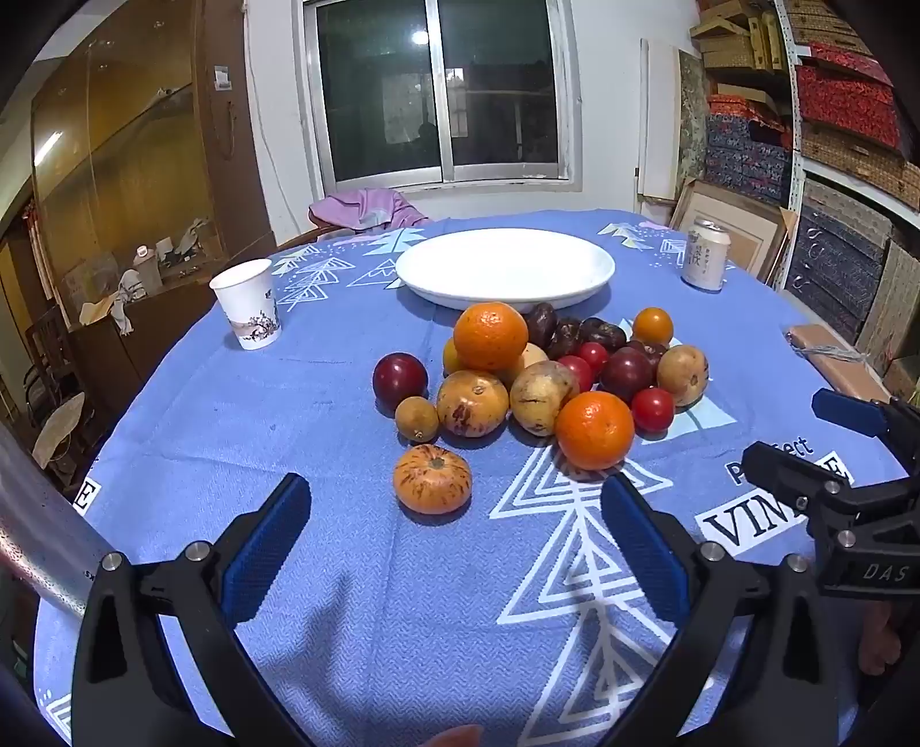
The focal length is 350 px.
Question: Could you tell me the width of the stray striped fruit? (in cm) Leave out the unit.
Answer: 4.0

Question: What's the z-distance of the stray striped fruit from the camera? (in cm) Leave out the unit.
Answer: 16.8

